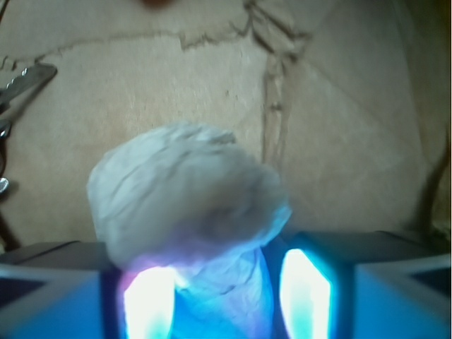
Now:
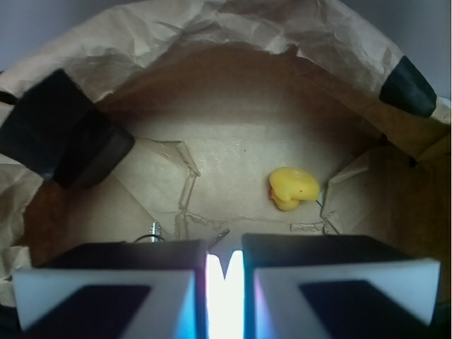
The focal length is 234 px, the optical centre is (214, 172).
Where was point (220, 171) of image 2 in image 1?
out of view
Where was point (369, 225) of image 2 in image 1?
[355, 12]
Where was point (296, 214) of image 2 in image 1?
[192, 11]
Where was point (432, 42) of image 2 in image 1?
out of view
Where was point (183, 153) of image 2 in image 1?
out of view
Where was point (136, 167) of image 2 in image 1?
out of view
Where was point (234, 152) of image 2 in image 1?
out of view
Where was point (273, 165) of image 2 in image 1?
out of view
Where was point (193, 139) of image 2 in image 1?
out of view
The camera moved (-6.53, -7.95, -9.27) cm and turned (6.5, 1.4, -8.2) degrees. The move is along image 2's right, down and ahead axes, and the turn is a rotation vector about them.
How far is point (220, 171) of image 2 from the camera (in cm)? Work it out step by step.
In image 1: out of view, so can't triangulate
Estimated depth ≈ 17.9 cm
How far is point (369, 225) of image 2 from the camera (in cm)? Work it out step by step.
In image 1: (355, 12)
Lens distortion: too large to triangulate
Estimated depth ≈ 17.3 cm
